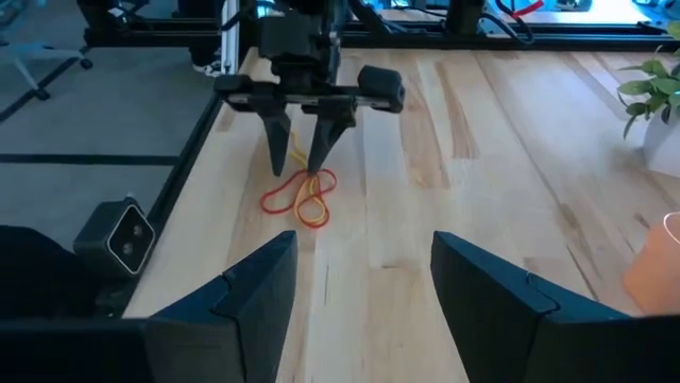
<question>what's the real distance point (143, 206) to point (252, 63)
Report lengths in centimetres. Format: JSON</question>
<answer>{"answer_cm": 30.2}</answer>
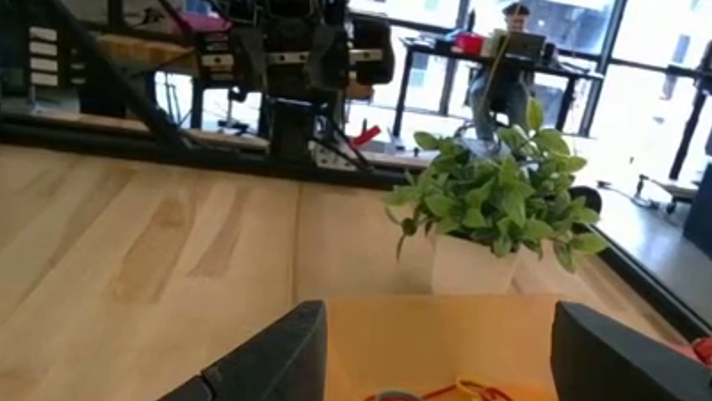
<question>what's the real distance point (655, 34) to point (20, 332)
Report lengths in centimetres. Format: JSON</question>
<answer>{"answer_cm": 496.7}</answer>
